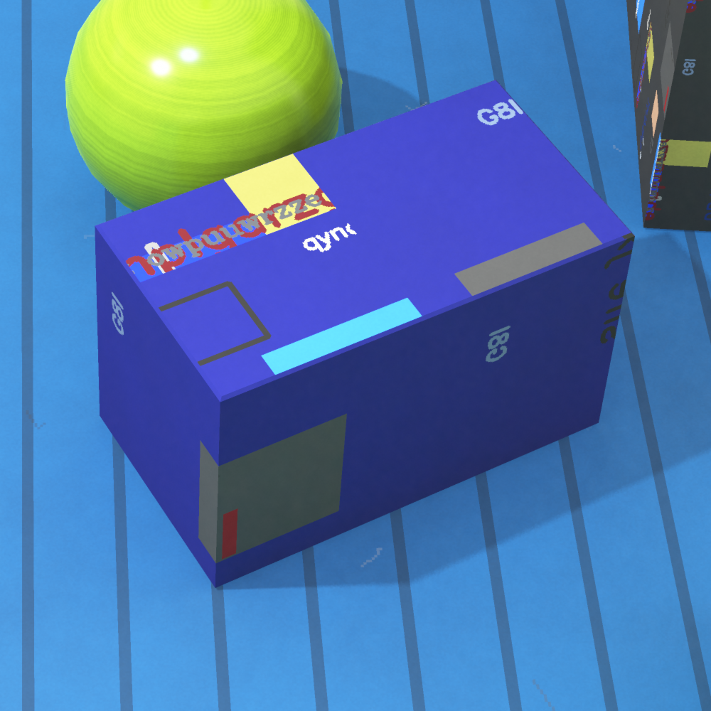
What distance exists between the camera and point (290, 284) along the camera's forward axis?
62.1cm

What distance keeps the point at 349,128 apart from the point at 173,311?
6.55 inches

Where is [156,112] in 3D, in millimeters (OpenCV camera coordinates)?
(-52, -64, 684)

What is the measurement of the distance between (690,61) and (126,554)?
0.654ft

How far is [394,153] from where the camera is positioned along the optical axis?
2.142ft

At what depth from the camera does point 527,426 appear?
2.214 ft

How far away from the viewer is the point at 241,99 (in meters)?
0.684

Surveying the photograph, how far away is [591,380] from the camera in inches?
26.60

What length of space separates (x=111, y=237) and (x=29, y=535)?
0.273 ft

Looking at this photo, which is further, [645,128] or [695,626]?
[645,128]

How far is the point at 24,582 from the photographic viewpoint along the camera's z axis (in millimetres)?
648

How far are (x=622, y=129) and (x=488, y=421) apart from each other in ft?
0.471

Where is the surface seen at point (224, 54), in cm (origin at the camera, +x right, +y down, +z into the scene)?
(-3.4, -7.9, 68.4)

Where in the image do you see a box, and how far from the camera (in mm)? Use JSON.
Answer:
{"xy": [356, 326], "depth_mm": 613}

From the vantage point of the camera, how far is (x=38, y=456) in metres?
0.675

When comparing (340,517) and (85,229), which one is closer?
(340,517)

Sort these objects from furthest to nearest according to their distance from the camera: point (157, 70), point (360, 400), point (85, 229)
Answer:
point (85, 229) > point (157, 70) > point (360, 400)

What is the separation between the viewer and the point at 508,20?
80.0 centimetres
